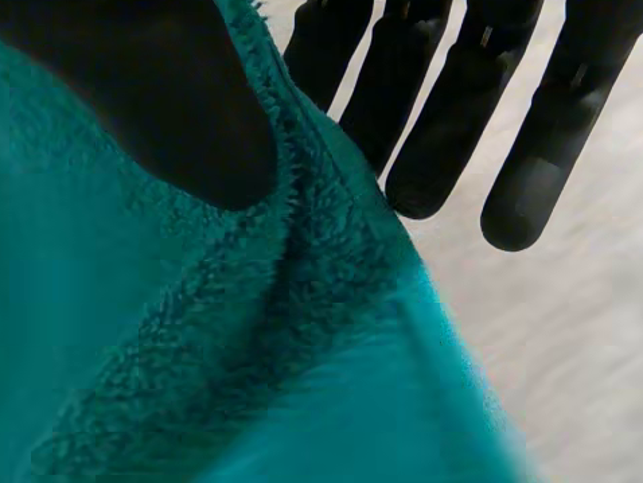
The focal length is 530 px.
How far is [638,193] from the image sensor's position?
575 millimetres

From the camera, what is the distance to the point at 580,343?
0.556m

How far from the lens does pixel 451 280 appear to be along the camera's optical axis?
0.575 m

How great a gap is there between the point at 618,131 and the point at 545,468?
0.382 m

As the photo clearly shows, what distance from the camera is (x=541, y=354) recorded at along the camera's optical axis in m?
0.557

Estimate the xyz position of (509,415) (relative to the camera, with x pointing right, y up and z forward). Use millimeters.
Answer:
(198, -183, 551)

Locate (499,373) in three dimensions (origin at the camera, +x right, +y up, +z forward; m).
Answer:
(0.190, -0.141, 0.558)

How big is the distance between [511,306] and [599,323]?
96 mm

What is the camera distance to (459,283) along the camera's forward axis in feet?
1.883

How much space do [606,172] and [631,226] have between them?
6.6cm

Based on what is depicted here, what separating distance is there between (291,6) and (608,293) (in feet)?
1.616

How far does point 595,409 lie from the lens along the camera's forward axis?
54.6cm

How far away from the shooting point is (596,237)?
57.1 cm

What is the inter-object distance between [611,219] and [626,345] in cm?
13.7

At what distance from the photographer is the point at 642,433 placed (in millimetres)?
539

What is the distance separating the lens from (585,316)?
56.0cm

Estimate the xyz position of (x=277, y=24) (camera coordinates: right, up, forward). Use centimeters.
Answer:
(-5.2, 25.8, 62.9)
